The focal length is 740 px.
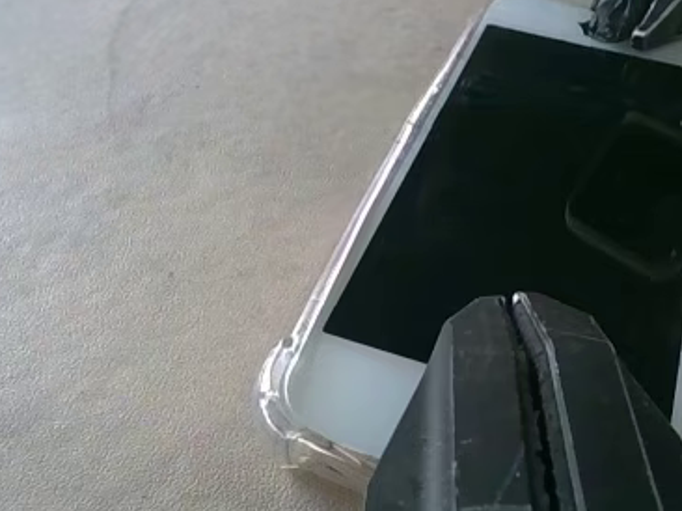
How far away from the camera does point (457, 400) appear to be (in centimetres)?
6.6

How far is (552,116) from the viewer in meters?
0.15

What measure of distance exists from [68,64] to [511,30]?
10.8 cm

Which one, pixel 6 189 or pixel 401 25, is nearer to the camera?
pixel 6 189

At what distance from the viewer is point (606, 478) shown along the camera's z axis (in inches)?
2.26

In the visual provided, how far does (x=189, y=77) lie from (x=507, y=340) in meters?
0.13

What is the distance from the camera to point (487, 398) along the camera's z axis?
0.07 m

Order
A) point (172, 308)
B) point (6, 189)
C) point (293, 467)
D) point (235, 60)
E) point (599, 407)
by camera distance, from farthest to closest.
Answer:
1. point (235, 60)
2. point (6, 189)
3. point (172, 308)
4. point (293, 467)
5. point (599, 407)

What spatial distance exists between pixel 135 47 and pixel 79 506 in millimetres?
122

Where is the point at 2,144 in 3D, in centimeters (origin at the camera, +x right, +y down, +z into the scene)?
(-7.2, -2.4, 17.0)

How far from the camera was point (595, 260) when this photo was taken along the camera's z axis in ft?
0.41

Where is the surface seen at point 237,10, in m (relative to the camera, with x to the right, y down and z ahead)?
(-0.027, -0.066, 0.204)

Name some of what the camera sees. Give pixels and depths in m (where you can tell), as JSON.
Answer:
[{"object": "clear plastic phone case", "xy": [278, 392]}, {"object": "white smartphone", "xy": [535, 202], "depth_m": 0.133}]

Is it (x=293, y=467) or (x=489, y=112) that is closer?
(x=293, y=467)

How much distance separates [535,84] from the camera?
15.4 centimetres

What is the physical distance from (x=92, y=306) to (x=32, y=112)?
63mm

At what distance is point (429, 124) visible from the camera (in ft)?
0.48

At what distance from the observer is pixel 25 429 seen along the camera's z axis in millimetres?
121
